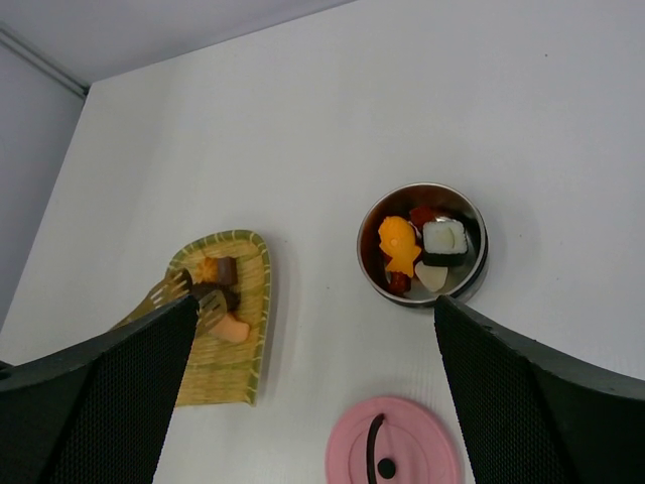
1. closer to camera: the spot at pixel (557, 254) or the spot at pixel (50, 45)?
the spot at pixel (557, 254)
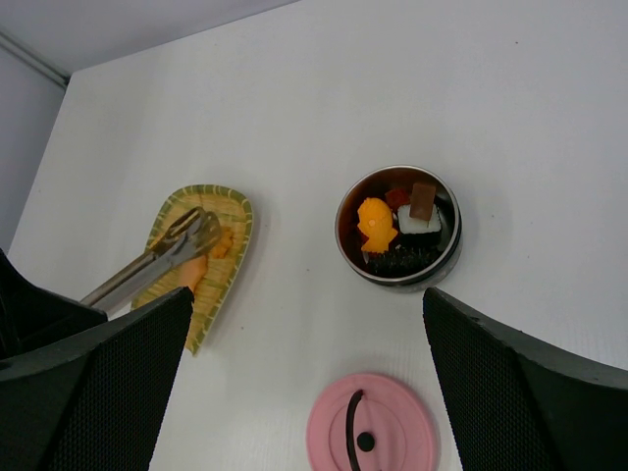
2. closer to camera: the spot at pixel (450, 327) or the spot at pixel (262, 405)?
the spot at pixel (450, 327)
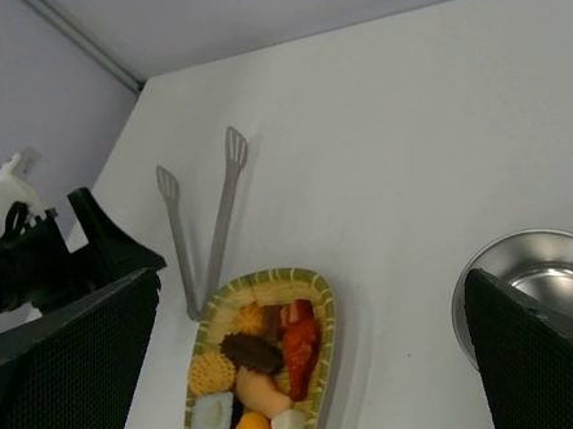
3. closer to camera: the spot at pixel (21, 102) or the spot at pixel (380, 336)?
the spot at pixel (380, 336)
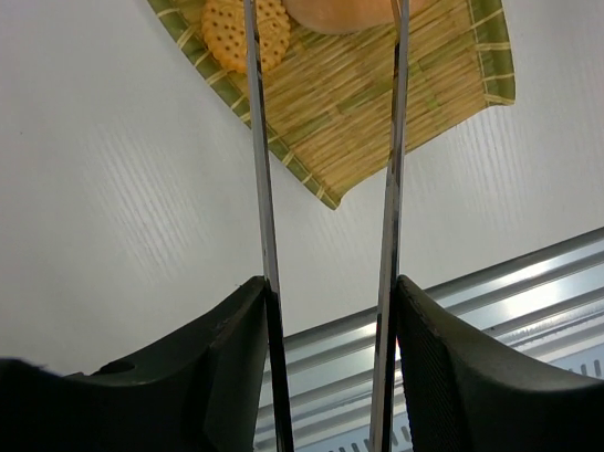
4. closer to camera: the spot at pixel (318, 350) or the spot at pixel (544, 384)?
the spot at pixel (544, 384)
